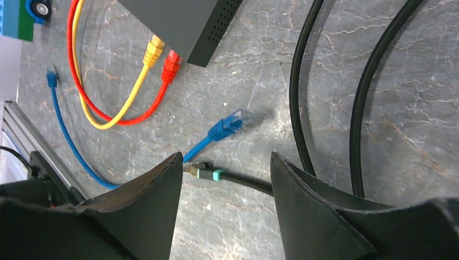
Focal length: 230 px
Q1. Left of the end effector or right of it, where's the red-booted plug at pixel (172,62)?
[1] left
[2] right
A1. [1] left

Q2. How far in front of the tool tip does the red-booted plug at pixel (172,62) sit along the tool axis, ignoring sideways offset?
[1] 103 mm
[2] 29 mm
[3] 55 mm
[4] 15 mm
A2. [1] 103 mm

